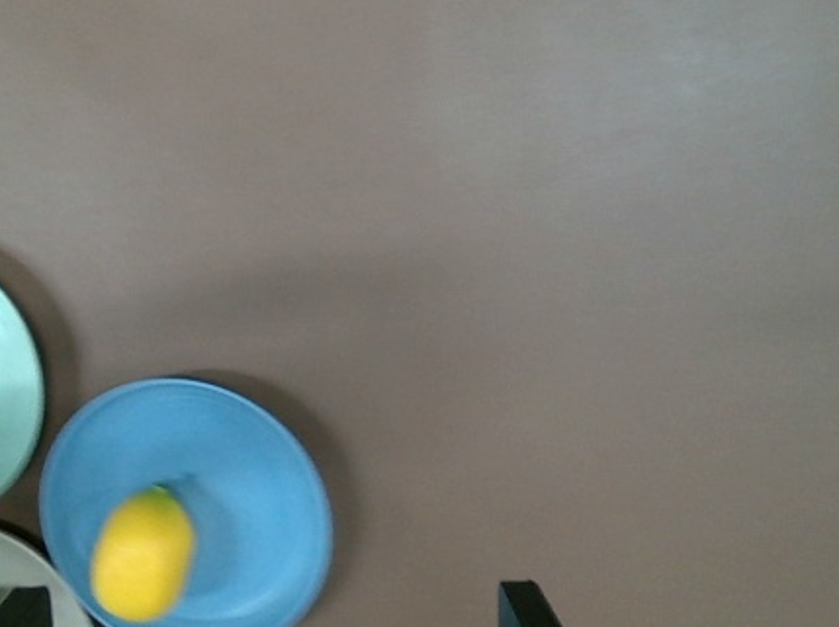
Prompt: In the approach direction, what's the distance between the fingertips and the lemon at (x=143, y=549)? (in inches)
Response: 11.3 in.

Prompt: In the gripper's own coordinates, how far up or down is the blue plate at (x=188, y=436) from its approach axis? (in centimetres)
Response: Down by 5.8 cm.

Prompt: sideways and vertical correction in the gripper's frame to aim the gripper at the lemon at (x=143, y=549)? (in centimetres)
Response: Left by 10.0 cm, then down by 11.6 cm.

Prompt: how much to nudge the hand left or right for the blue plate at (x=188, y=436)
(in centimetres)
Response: Left by 7.9 cm.

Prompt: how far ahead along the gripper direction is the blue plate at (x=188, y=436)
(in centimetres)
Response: 33.4 cm.

